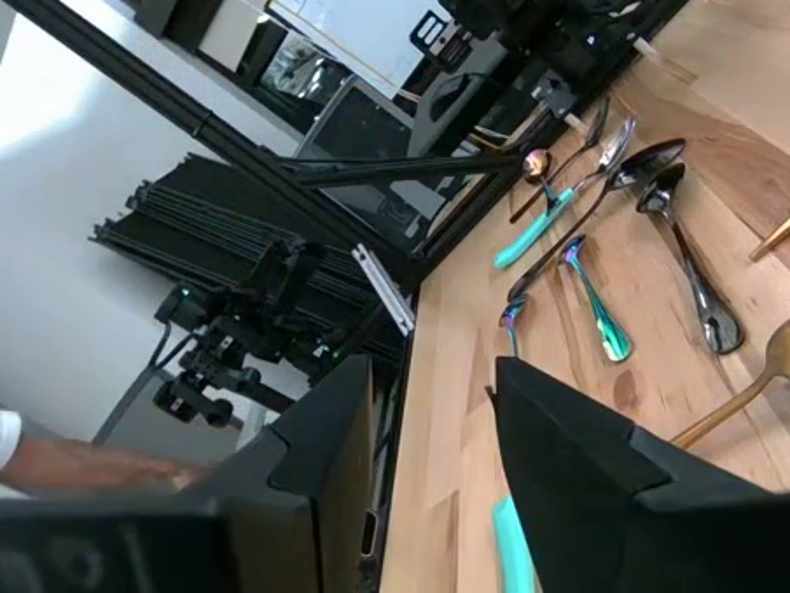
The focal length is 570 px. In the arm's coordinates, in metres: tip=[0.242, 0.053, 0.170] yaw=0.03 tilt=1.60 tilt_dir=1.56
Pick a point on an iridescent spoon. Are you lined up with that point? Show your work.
Iridescent spoon: pixel (614, 340)
Spot straight below the gripper: below the image
Offset right in the image ~ 0.004 m
Offset up in the image ~ 0.246 m
Image right, in the arm's axes = (cos(yaw), sin(yaw)) = (cos(0.03), sin(0.03)) = (1.000, 0.030)
Image up, in the arm's axes = (-sin(yaw), cos(yaw)) = (-0.030, 1.000)
Move = offset right * image right + offset up * image up = 0.004 * (1.000, 0.030) + 0.246 * (-0.030, 1.000) = (-0.003, 0.246) m
New position = tip + move = (0.242, 0.053) + (-0.003, 0.246) = (0.239, 0.299) m
Length of the move = sqrt((-0.003)**2 + 0.246**2) = 0.246 m
Lined up (within 0.02 m)? 0.246 >= 0.02, so no
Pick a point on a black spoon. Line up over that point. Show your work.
Black spoon: pixel (722, 333)
Spot straight below the gripper: below the image
Offset right in the image ~ 0.048 m
Offset up in the image ~ 0.182 m
Image right, in the arm's axes = (cos(yaw), sin(yaw)) = (cos(0.03), sin(0.03)) = (1.000, 0.030)
Image up, in the arm's axes = (-sin(yaw), cos(yaw)) = (-0.030, 1.000)
Move = offset right * image right + offset up * image up = 0.048 * (1.000, 0.030) + 0.182 * (-0.030, 1.000) = (0.043, 0.183) m
New position = tip + move = (0.242, 0.053) + (0.043, 0.183) = (0.285, 0.236) m
Length of the move = sqrt(0.043**2 + 0.183**2) = 0.188 m
Lined up already (within 0.02 m)? 0.188 >= 0.02, so no
